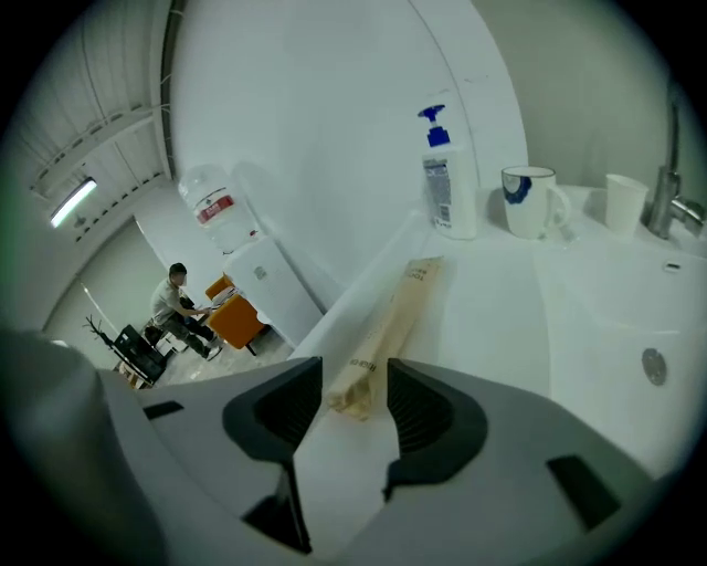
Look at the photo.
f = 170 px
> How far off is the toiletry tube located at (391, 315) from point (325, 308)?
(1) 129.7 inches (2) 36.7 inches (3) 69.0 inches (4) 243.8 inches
2
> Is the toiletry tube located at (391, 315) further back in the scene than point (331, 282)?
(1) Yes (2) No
2
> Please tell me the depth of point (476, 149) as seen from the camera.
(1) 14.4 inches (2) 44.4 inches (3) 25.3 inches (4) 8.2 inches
4
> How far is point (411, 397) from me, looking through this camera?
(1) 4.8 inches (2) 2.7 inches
2
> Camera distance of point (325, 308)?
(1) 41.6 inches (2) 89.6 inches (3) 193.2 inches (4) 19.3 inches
1
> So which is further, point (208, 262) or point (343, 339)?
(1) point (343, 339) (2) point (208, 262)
2
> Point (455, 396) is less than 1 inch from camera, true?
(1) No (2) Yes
1
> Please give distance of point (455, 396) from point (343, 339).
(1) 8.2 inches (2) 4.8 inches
2
